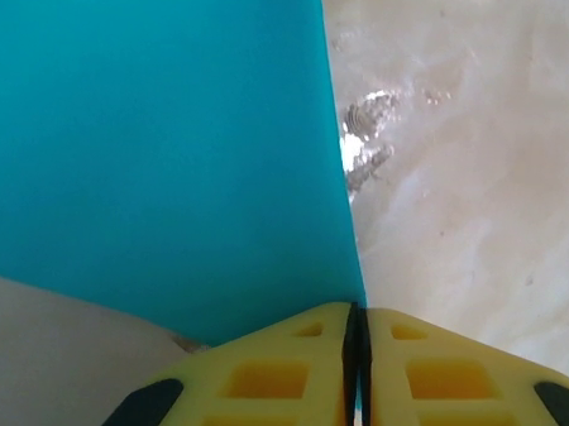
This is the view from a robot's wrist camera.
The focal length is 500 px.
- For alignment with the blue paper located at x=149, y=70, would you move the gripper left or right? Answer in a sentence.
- The blue paper located at x=149, y=70 lies to the gripper's left.
